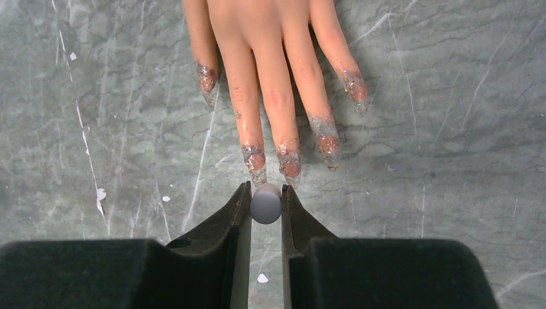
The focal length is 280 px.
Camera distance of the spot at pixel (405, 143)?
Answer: around 165 millimetres
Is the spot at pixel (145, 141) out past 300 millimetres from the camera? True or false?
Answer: false
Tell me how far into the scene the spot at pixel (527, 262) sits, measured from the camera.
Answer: around 160 millimetres
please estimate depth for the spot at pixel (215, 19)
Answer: around 151 millimetres
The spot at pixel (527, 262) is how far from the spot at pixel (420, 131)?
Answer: around 99 millimetres
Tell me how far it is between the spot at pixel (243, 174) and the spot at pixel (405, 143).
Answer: around 113 millimetres
